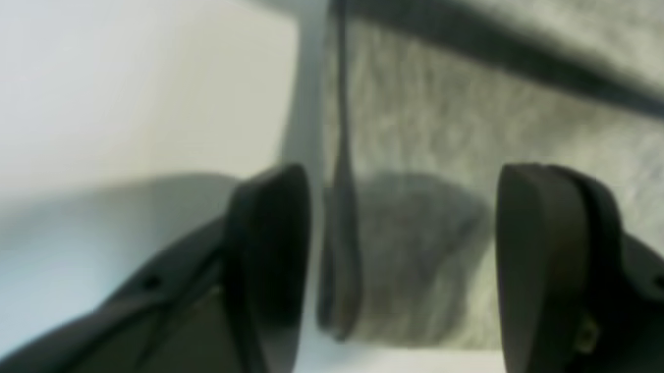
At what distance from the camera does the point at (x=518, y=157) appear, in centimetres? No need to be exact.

14 cm

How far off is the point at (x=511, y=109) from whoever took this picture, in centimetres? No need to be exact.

14 cm

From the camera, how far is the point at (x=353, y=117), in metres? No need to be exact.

0.13 m

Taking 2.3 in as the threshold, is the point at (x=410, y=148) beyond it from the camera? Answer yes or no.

yes

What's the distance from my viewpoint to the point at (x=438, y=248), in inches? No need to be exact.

5 in

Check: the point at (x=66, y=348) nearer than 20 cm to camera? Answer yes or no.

yes

